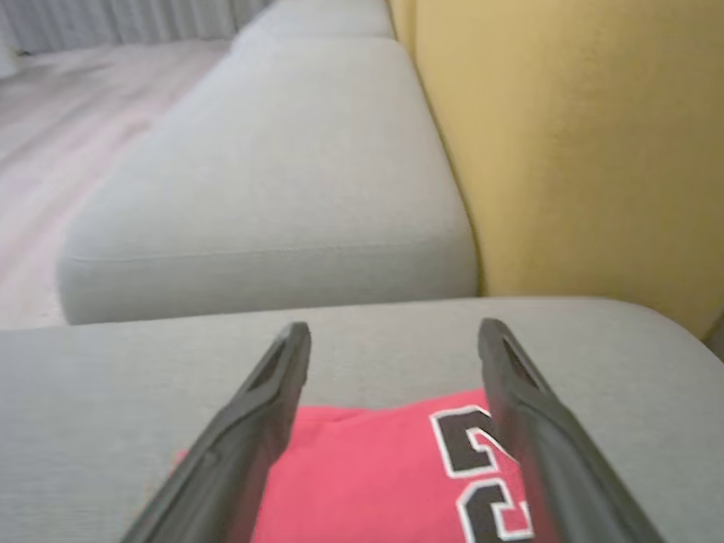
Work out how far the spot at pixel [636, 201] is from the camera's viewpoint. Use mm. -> Its depth is about 396 mm.
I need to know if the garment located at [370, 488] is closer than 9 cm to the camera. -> no
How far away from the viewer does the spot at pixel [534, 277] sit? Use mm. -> It's 481 mm away.
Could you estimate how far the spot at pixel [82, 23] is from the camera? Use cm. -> The camera is 333.6 cm from the spot at pixel [82, 23].
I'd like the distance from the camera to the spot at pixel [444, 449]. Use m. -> 0.232 m.
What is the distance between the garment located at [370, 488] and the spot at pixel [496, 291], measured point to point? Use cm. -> Estimated: 38.1 cm.
